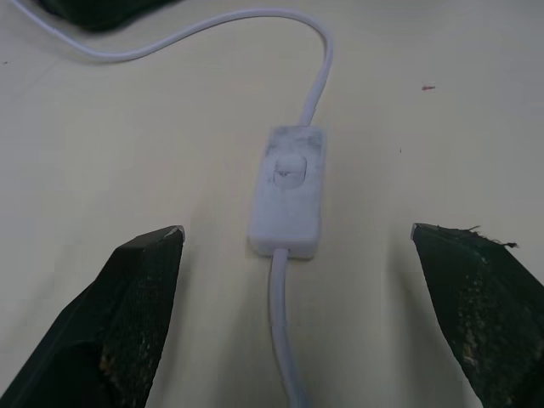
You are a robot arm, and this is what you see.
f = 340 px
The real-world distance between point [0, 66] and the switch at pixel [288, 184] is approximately 23.3 cm.
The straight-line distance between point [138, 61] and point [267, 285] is 17.2 cm.
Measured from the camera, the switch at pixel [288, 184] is 12.3 cm away.
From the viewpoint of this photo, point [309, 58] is 18.9 cm away.
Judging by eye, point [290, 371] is 10.1 cm from the camera.
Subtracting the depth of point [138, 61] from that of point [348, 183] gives -7.3 cm.
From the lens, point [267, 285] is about 11.7 cm away.
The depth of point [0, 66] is 22.5 cm.
